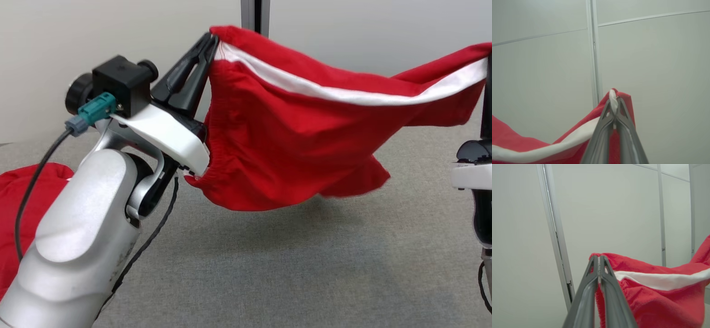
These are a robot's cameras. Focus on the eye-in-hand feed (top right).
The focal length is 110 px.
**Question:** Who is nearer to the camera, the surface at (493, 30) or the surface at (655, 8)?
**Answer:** surface at (655, 8)

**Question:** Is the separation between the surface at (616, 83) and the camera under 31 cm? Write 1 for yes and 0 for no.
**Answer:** 0

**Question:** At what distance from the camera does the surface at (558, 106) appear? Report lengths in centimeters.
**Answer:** 75.2

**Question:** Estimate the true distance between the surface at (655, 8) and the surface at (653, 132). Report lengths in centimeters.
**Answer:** 71.9

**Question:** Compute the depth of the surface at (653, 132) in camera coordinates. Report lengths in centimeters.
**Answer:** 59.2

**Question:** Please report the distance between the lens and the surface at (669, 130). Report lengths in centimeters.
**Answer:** 57.2

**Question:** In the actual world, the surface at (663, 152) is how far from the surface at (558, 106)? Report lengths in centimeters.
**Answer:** 69.5

